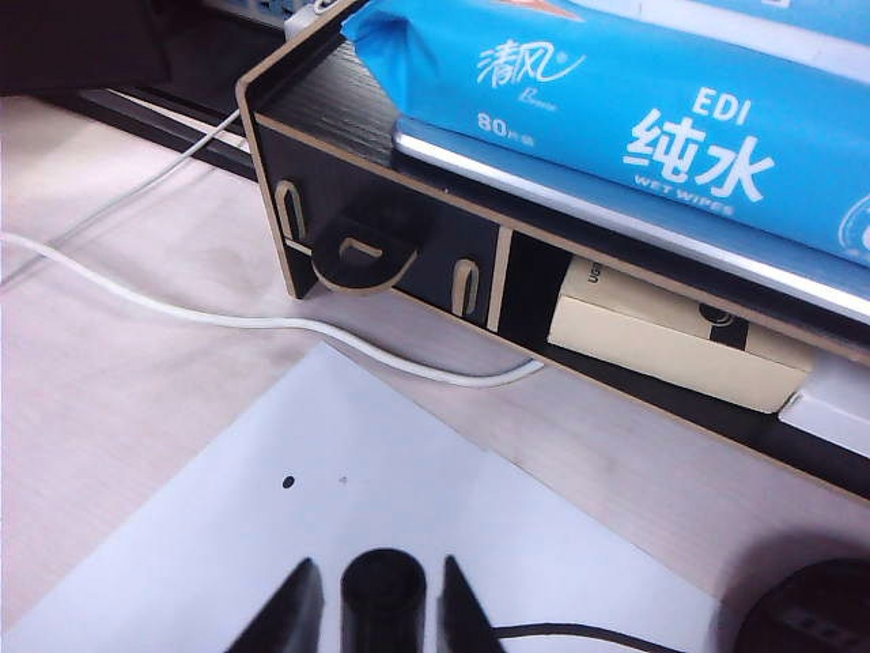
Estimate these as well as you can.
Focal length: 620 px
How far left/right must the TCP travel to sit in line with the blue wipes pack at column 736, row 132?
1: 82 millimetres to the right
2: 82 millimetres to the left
1: 82 millimetres to the right
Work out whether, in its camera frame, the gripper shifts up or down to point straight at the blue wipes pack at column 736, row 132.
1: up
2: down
1: up
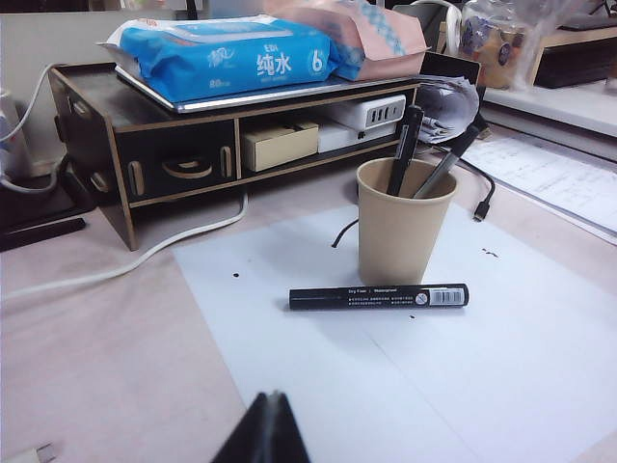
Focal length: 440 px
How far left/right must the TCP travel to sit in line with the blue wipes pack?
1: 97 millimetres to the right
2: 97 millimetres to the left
2: 97 millimetres to the left
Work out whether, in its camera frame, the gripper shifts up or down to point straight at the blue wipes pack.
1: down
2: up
2: up
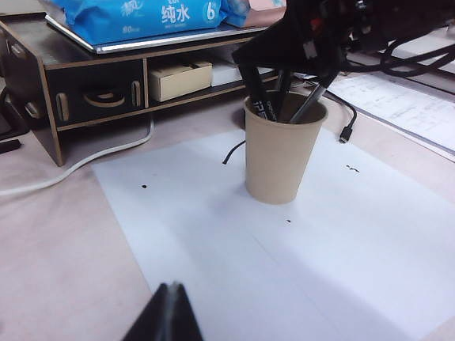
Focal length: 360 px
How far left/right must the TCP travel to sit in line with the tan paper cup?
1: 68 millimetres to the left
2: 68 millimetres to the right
2: 68 millimetres to the right
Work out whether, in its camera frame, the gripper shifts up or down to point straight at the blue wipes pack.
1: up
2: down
1: up
